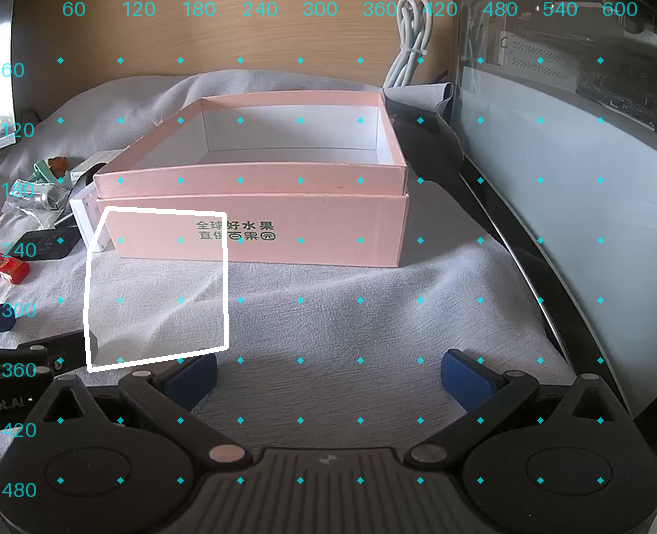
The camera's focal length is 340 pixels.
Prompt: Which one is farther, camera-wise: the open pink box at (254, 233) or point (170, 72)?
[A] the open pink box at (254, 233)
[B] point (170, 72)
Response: B

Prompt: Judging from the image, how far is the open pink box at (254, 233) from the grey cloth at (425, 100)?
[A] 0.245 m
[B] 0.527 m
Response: A

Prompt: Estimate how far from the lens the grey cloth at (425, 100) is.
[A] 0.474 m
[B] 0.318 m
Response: B

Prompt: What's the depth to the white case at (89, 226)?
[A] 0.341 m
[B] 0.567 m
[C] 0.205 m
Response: C

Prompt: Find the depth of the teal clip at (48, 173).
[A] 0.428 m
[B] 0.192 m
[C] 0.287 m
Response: C

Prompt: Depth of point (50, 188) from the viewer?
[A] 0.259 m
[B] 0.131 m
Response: A

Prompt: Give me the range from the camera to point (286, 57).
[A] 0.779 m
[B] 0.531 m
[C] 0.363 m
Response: C

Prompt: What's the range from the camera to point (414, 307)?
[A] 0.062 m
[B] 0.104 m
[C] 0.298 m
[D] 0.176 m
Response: D

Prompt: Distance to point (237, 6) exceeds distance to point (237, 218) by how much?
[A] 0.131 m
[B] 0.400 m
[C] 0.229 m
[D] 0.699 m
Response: A

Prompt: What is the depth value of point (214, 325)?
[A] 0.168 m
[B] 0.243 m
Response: A

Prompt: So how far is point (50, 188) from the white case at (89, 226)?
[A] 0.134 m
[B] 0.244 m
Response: A

